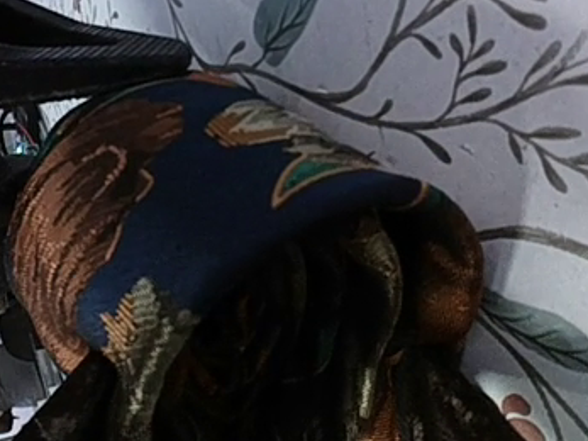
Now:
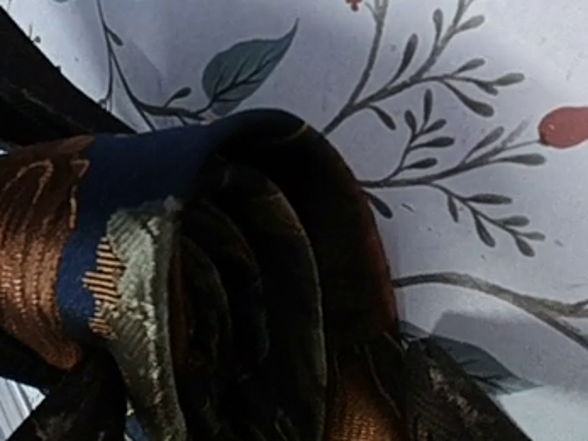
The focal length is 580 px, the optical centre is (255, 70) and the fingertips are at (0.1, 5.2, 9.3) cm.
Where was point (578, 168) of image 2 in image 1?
out of view
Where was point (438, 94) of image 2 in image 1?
[481, 9]
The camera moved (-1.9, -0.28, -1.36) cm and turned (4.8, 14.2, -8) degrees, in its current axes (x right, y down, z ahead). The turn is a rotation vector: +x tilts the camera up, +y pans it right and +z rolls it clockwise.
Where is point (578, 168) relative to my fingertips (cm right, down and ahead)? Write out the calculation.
Same point in image 1: out of view, so can't triangulate
Estimated depth: about 7.7 cm
Right of the camera: about 4.9 cm
Down from the camera: about 1.5 cm
Offset = (right, down, depth) - fingertips = (4.9, 1.5, 7.7) - (0.1, 5.2, 9.3) = (4.8, -3.7, -1.6) cm
Between the fingers? no
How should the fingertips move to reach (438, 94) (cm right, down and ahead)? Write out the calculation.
Same point in image 1: (481, 9)
Lens distortion: large, but it has little effect on this depth
Without the rotation = (481, 9) rotated by (-4.8, -14.2, 8) degrees = (330, 80)
Shift in x = 330 - 438 = -108 px
Pixels from centre = 330 - 255 = 75 px
Depth = (focal length * move right - pixels from centre * move ahead) / shift = (580 * (-1.9) - 75 * (-1.36)) / (-108) = (-1102 - (-102)) / (-108) = -1000 / (-108) = 9.3 cm
Right of the camera = (x - centre x) * depth / focal length = (438 - 255) * 9.3 / 580 = 2.9 cm
Down from the camera = (y - centre y) * depth / focal length = (94 - 70) * 9.3 / 580 = 0.4 cm
Offset = (right, down, depth) - fingertips = (2.9, 0.4, 9.3) - (0.1, 5.2, 9.3) = (2.8, -4.8, 0.0) cm
Between the fingers? no
